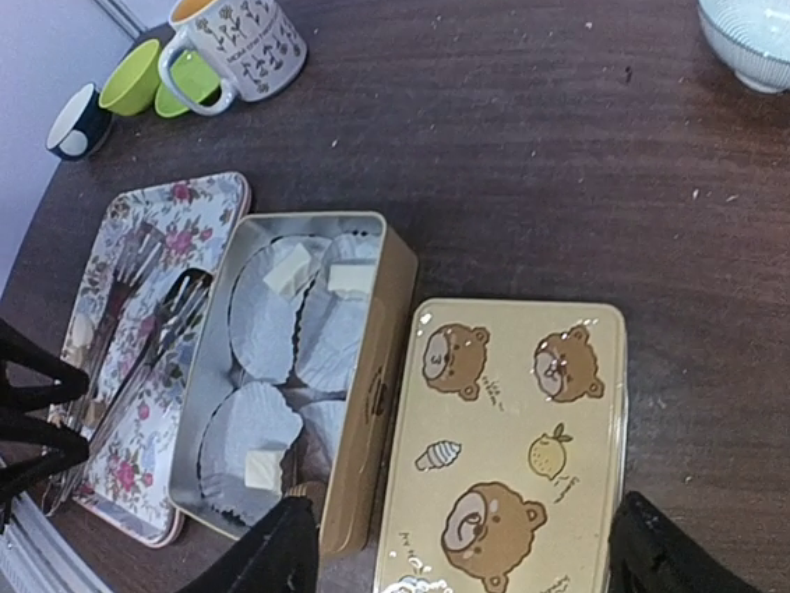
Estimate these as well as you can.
As viewed by the camera, the mug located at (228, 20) sits, relative to the gripper fingers, on the left.
Vertical direction in the photo, the bear-print lid to the floral tray located at (197, 212): up.
Gripper direction (vertical, image) to get away from the mug: down.
To place the floral tray located at (197, 212) at the bear-print lid, the robot would have to move it horizontally to the right in the image.
versus the bear-print lid, the floral tray located at (197, 212) in camera depth: farther
